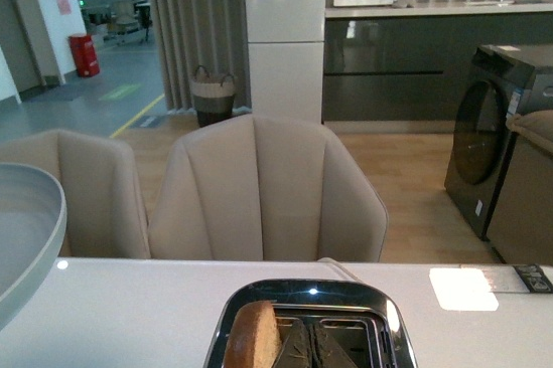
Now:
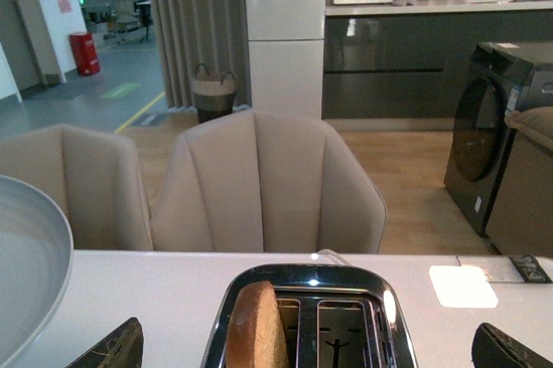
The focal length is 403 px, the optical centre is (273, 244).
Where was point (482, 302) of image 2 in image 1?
[486, 314]
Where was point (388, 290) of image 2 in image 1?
[392, 307]
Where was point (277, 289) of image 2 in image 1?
[276, 306]
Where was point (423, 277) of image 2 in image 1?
[426, 288]
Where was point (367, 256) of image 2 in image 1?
[368, 265]
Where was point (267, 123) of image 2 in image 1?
[267, 128]
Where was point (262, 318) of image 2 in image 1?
[260, 341]
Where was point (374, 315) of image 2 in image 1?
[377, 335]
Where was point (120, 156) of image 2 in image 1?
[117, 161]
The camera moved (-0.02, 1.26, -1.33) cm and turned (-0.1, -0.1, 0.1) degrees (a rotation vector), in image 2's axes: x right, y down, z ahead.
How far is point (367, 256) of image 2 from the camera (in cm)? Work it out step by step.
Same point in image 1: (368, 265)
Lens distortion: small
Corrected for the turn = (368, 265) rotated by (0.1, 0.1, -0.1) degrees = (369, 264)
Disparity in y = 264 - 256 = 8 px, too small to triangulate
Depth ≈ 72.7 cm
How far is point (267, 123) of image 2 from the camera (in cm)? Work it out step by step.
Same point in image 1: (267, 128)
Lens distortion: small
Corrected for the turn = (267, 128) rotated by (0.1, 0.1, -0.1) degrees = (267, 127)
Disparity in y = 127 - 123 = 4 px, too small to triangulate
Depth ≈ 88.7 cm
